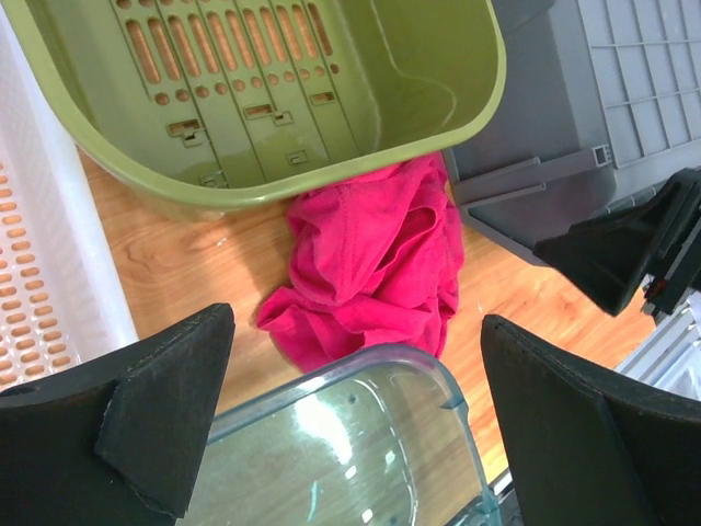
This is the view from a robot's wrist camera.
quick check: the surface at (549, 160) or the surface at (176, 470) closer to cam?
surface at (176, 470)

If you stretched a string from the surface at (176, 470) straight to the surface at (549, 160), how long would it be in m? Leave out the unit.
0.371

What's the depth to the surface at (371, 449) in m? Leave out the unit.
0.410

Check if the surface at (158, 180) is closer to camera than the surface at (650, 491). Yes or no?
no

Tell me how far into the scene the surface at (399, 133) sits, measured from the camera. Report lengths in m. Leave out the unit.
0.399

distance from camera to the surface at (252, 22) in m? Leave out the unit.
0.383

